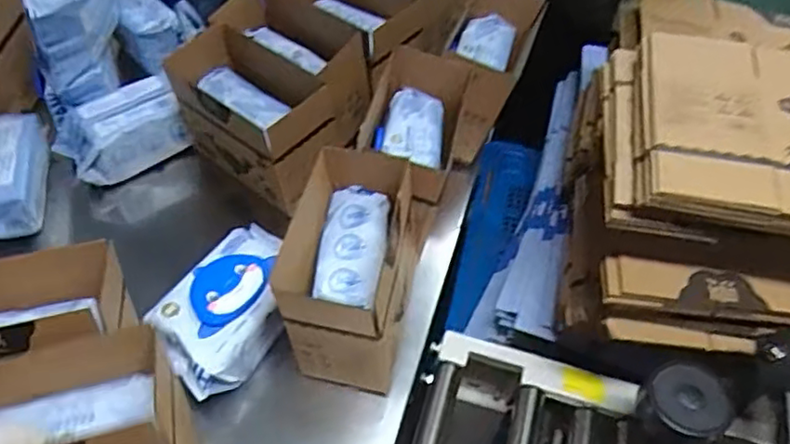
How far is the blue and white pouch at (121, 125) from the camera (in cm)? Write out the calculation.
Edge pixels: (53, 150), (175, 96)
Physical size ~ 18.2 cm
Size in pixels = sqrt((175 - 53)**2 + (150 - 96)**2) = 133 px
Focal length ~ 640 px
Depth = focal length * physical size / size in pixels = 640 * 18.2 / 133 = 87.6 cm
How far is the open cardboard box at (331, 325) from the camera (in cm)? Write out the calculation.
Edge pixels: (375, 151), (319, 380)
Physical size ~ 25.0 cm
Size in pixels = sqrt((375 - 319)**2 + (380 - 151)**2) = 236 px
Depth = focal length * physical size / size in pixels = 640 * 25.0 / 236 = 67.8 cm
